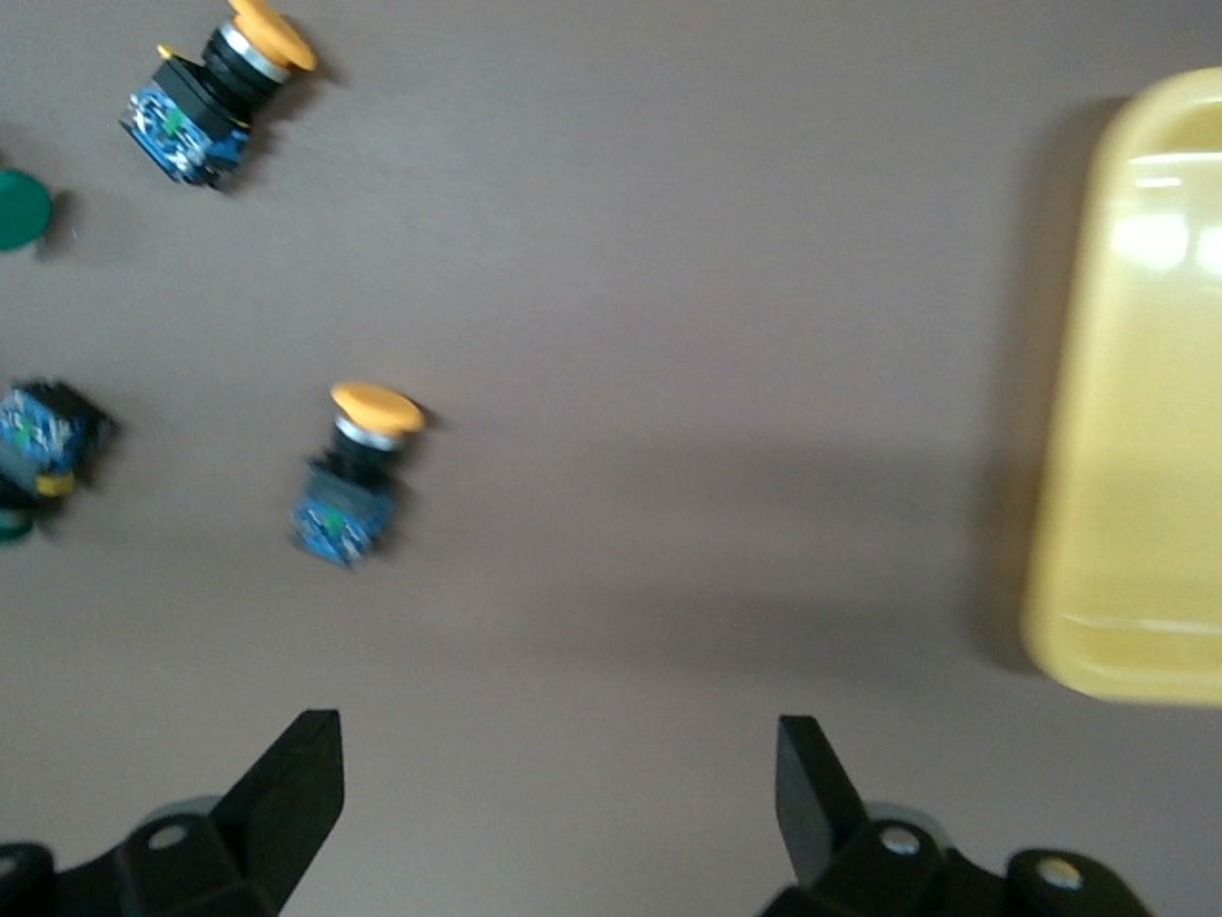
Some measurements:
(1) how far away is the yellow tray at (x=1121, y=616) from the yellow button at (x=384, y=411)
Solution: about 36.1 centimeters
